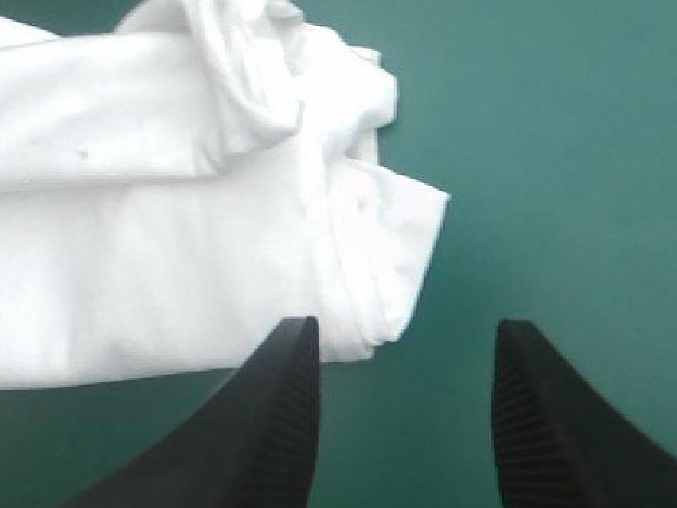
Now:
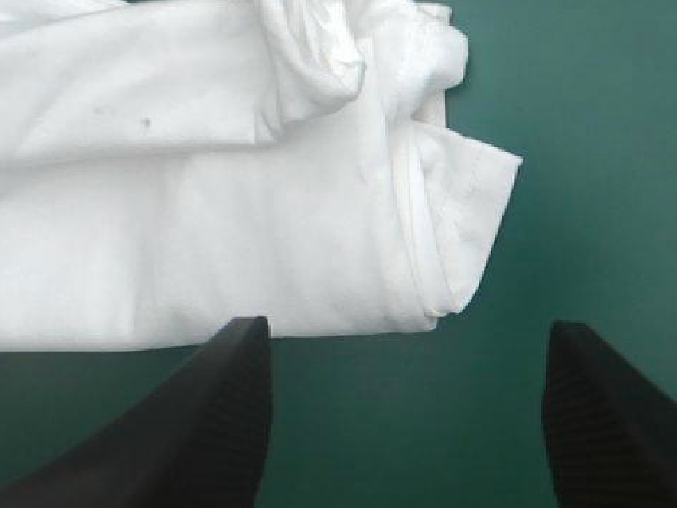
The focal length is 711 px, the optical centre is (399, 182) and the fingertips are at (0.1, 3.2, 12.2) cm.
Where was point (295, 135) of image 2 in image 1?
[237, 168]
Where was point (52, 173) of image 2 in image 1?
out of view
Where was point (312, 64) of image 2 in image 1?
[253, 99]
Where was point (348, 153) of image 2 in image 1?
[288, 186]
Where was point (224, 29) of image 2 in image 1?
[163, 64]
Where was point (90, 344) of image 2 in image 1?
[20, 380]
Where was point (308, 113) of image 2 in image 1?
[250, 146]
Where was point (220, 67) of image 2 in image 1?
[159, 100]
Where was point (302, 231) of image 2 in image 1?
[243, 262]
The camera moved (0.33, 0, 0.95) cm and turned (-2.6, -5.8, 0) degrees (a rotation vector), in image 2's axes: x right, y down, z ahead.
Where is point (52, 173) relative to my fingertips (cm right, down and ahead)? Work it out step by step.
Same point in image 1: out of view, so can't triangulate
Estimated depth: about 26.5 cm
Right of the camera = (x - centre x) * depth / focal length = (52 - 399) * 26.5 / 711 = -12.9 cm
Down from the camera = (y - centre y) * depth / focal length = (173 - 182) * 26.5 / 711 = -0.3 cm
From the fingertips = (right, down, depth) - fingertips = (-12.9, -0.3, 26.5) - (0.1, 3.2, 12.2) = (-13.0, -3.5, 14.3) cm
Is that point where the fingertips would close? no
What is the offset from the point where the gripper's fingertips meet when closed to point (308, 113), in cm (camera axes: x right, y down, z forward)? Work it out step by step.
Same point in image 1: (250, 146)
Lens distortion: small
Corrected for the turn = (250, 146) rotated by (2.6, 5.8, 0) degrees = (323, 114)
Parallax in x = 323 - 308 = 15 px
Pixels from centre = 323 - 399 = -76 px
Depth = (focal length * move right - pixels from centre * move ahead) / parallax = (711 * 0.33 - (-76) * 0.95) / 15 = (234.63 - (-72.2)) / 15 = 306.83 / 15 = 20.5 cm
Right of the camera = (x - centre x) * depth / focal length = (308 - 399) * 20.5 / 711 = -2.6 cm
Down from the camera = (y - centre y) * depth / focal length = (113 - 182) * 20.5 / 711 = -2.0 cm
From the fingertips = (right, down, depth) - fingertips = (-2.6, -2.0, 20.5) - (0.1, 3.2, 12.2) = (-2.7, -5.2, 8.3) cm
Is that point where the fingertips would close? no
